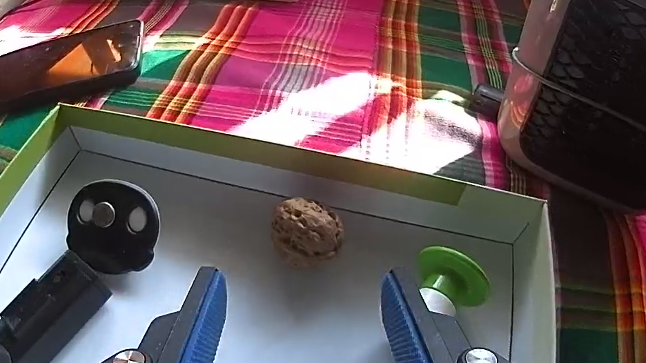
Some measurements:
Input: If this photo were rotated 90 degrees counterclockwise, would the black phone be above or below the brown walnut?
Output: Below.
Input: After flipping this image so left swaps with right, is the black phone on the left or right?
Output: Right.
Input: After applying np.flipud to the image, which would appear lower, the brown walnut or the black phone?
Output: The black phone.
